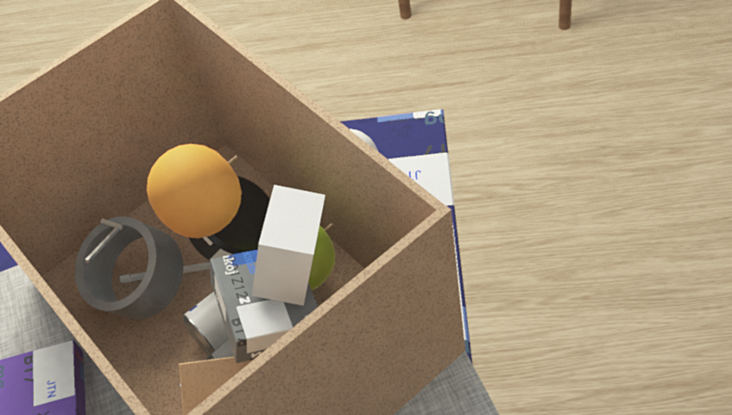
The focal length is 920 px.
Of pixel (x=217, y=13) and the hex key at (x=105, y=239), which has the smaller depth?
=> hex key at (x=105, y=239)
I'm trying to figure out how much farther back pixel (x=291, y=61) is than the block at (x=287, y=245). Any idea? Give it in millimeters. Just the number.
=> 1517
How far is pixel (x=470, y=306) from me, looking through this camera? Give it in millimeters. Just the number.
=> 1738
